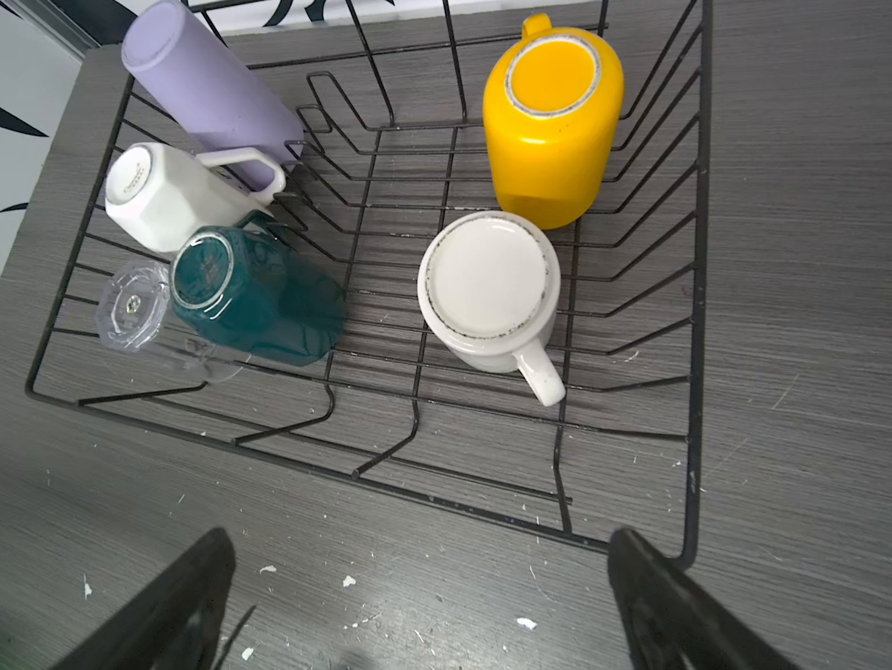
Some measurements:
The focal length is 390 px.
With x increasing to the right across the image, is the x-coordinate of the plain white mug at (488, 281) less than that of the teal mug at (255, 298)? No.
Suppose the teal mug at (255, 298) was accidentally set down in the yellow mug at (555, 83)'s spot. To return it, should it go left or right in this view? Left.
